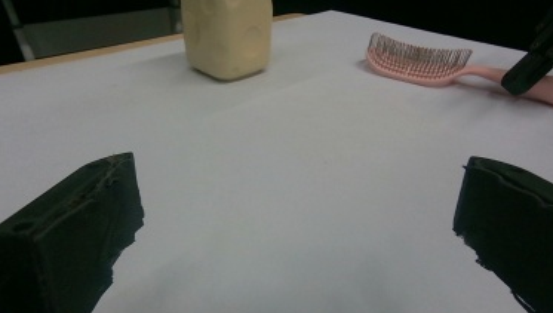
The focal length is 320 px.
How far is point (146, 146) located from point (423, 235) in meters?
0.207

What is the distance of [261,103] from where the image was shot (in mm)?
325

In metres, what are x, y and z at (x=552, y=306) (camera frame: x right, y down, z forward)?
(0.055, 0.030, 0.066)

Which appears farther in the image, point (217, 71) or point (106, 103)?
point (217, 71)

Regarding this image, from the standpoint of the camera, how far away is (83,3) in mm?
1502

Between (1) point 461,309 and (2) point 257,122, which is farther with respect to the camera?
(2) point 257,122

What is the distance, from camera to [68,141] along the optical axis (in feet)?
0.824

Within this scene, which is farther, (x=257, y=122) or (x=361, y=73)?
(x=361, y=73)

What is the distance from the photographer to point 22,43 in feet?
4.436

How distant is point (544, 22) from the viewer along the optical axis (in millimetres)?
336

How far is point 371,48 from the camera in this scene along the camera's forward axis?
412mm

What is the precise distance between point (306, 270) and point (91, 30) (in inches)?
70.49

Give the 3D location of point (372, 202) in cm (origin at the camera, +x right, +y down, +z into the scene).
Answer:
(6.3, 3.0, 21.4)

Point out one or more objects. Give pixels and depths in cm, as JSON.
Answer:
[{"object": "cup", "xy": [226, 25], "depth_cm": 32.2}, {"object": "hairbrush", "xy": [418, 60], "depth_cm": 39.4}]

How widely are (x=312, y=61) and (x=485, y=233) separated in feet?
1.267

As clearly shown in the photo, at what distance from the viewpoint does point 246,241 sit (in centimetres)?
18.2

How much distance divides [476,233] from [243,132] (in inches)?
8.44

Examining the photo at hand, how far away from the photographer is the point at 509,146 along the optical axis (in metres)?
0.283
